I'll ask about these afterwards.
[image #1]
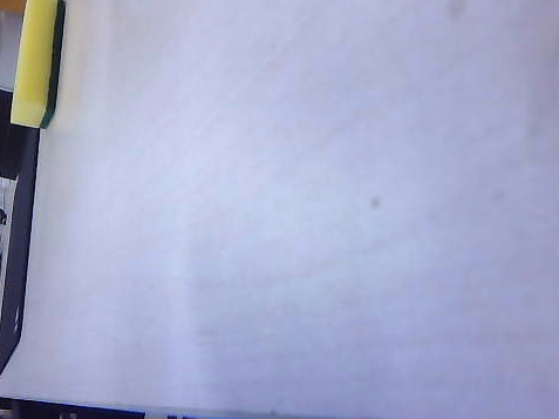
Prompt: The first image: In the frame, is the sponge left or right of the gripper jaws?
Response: left

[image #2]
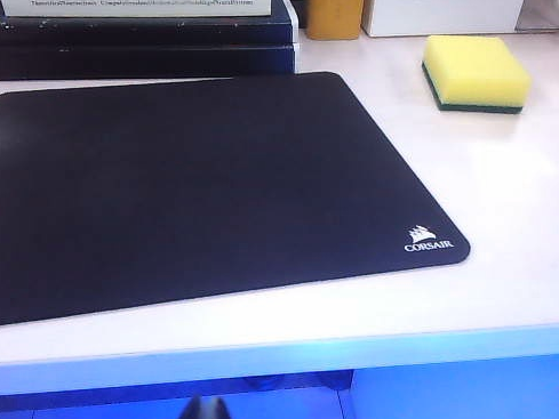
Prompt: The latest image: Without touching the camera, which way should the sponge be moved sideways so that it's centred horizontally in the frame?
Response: left

